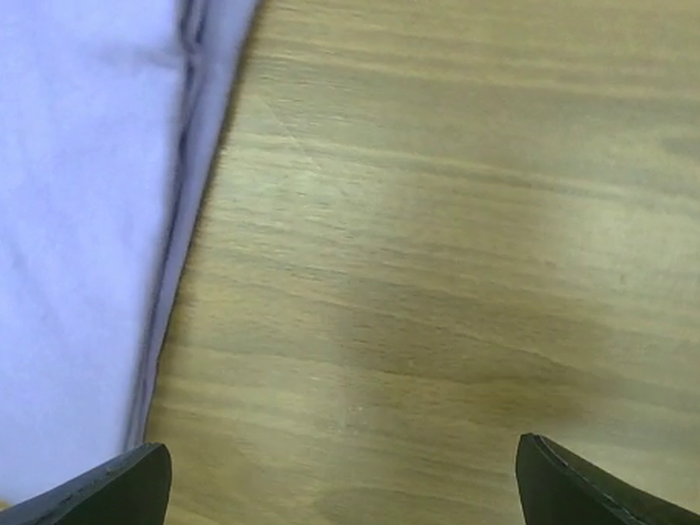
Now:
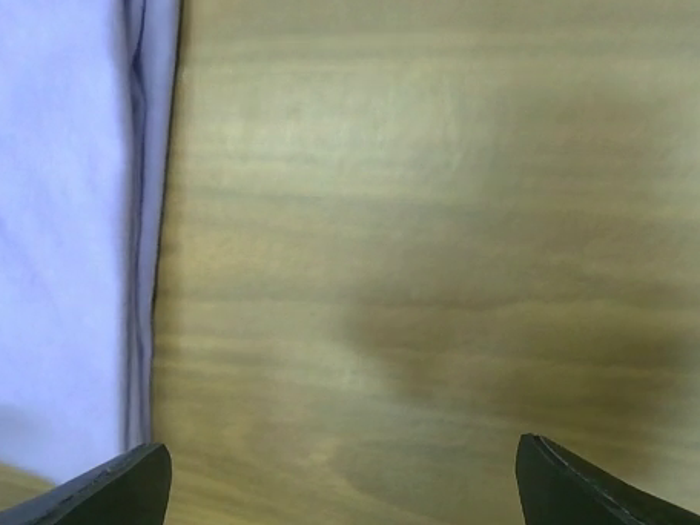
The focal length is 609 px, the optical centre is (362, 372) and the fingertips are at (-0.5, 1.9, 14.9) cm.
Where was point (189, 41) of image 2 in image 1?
[230, 128]
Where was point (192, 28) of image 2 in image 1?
[235, 118]
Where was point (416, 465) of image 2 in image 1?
[392, 509]
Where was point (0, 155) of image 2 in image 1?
[33, 199]
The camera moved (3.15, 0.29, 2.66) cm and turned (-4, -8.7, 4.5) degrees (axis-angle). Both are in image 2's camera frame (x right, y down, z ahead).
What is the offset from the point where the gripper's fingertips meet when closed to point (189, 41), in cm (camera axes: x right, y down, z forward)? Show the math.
In image 1: (230, 128)
Lens distortion: small
Without the rotation = (230, 128) rotated by (4, 8.7, -4.5) degrees = (301, 91)
Shift in x = 301 − 189 = 112 px
Pixels from centre = 301 − 362 = -61 px
Depth = (focal length × move right − pixels from centre × move ahead) ÷ shift = (609 × 3.15 − (-61) × 2.66) ÷ 112 = (1918.35 − (-162.26)) ÷ 112 = 2080.61 ÷ 112 = 18.6 cm
Right of the camera ≈ -5.3 cm
Down from the camera ≈ -10.3 cm
From the fingertips = (right, down, depth) − fingertips = (-5.3, -10.3, 18.6) − (-0.5, 1.9, 14.9) = (-4.8, -12.2, 3.7) cm
Would closing now pinch that exact spot? no
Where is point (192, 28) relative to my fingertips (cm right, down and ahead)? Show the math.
In image 1: (235, 118)
Lens distortion: small
Without the rotation = (235, 118) rotated by (4, 8.7, -4.5) degrees = (305, 80)
Shift in x = 305 − 192 = 113 px
Pixels from centre = 305 − 362 = -57 px
Depth = (focal length × move right − pixels from centre × move ahead) ÷ shift = (609 × 3.15 − (-57) × 2.66) ÷ 113 = (1918.35 − (-151.62)) ÷ 113 = 2069.97 ÷ 113 = 18.3 cm
Right of the camera ≈ -5.2 cm
Down from the camera ≈ -10.5 cm
From the fingertips = (right, down, depth) − fingertips = (-5.2, -10.5, 18.3) − (-0.5, 1.9, 14.9) = (-4.7, -12.4, 3.4) cm
Would closing now pinch that exact spot? no
